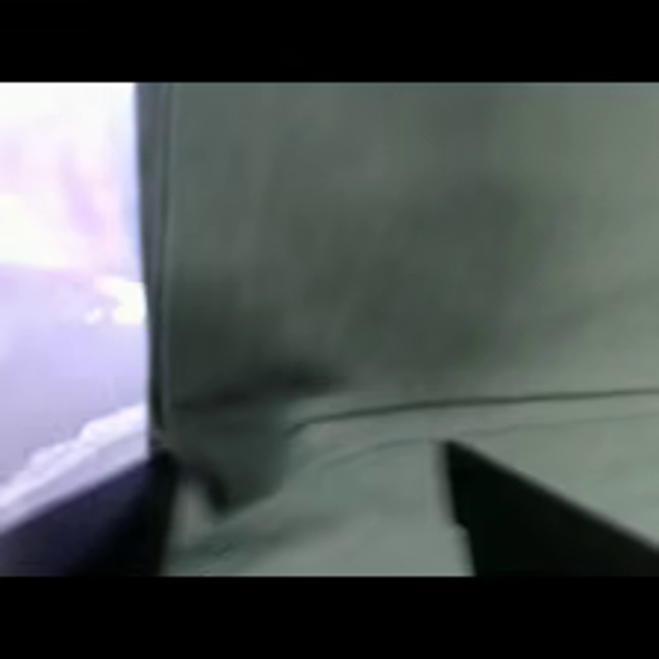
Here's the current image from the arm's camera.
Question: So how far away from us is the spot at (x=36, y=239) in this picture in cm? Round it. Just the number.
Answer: 15

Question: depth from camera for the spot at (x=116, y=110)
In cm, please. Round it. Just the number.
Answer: 14

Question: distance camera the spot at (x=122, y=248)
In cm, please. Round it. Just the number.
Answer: 16

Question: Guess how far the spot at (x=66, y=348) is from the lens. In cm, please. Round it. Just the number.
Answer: 17

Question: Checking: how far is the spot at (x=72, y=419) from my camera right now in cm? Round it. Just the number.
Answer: 18

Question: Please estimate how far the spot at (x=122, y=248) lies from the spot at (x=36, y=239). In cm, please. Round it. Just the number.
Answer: 2

